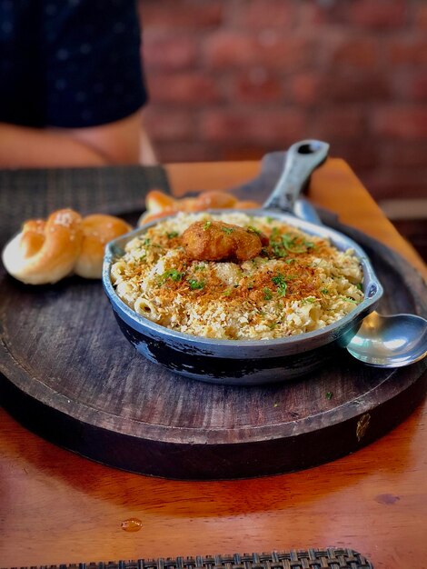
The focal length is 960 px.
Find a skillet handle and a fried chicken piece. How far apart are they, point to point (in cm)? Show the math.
Skillet handle: pixel (296, 174), depth ≈ 69.8 cm
Fried chicken piece: pixel (221, 242), depth ≈ 57.5 cm
Difference in the image plane ≈ 7.8 cm
Depth difference = 69.8 - 57.5 = 12.3 cm
Distance = √(difference in the image plane² + depth difference²) = √(7.8² + 12.3²) = 14.6 cm
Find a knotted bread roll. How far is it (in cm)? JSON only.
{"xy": [189, 204], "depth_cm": 72.4}
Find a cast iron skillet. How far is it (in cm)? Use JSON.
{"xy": [253, 353], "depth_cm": 52.7}
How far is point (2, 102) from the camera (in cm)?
97.1
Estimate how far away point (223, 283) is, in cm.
57.5
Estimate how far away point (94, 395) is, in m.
0.55
